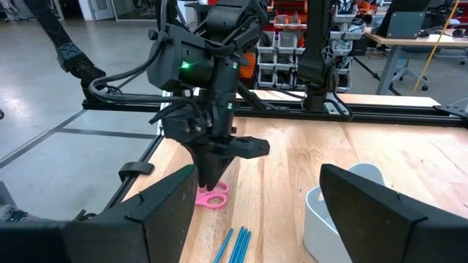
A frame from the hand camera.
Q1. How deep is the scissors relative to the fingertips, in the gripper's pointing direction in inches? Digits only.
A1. 9.3

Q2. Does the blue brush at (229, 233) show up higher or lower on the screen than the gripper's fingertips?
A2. lower

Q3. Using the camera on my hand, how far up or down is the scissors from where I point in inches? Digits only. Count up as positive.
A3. -7.1

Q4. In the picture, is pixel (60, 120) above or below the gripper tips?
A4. above

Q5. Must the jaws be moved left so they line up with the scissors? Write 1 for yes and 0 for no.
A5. 1

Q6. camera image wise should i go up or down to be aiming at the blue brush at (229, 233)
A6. down

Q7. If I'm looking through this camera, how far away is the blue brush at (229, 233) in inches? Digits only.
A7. 13.1

